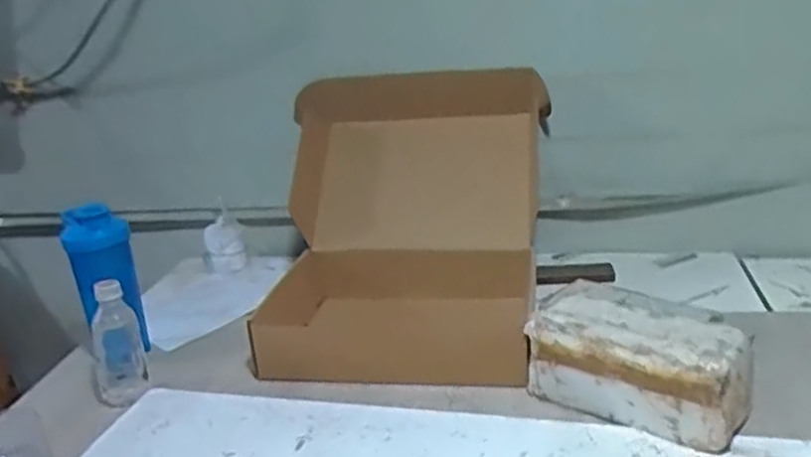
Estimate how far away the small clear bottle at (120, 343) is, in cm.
93.5
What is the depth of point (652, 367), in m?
0.774
